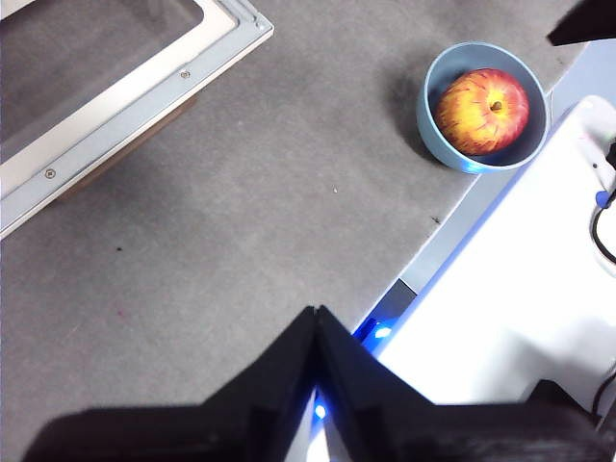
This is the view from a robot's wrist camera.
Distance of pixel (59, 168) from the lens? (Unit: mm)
299 mm
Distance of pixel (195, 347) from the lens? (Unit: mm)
337 mm
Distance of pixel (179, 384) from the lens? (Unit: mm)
330 mm
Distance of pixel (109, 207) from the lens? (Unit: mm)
346 mm
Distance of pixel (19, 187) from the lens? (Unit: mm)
292 mm
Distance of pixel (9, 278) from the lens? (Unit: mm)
321 mm
